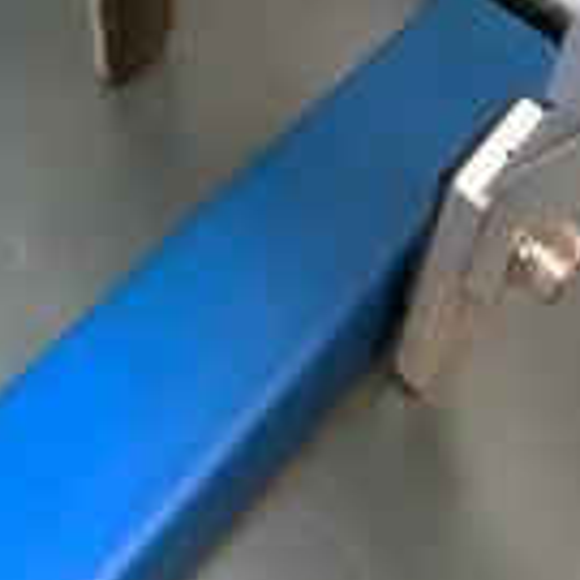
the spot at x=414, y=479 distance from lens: 12.4 centimetres
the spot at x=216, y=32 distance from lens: 17.8 centimetres
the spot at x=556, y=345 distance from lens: 14.0 centimetres
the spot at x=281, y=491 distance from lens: 12.0 centimetres
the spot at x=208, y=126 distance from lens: 16.1 centimetres
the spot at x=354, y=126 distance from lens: 13.5 centimetres
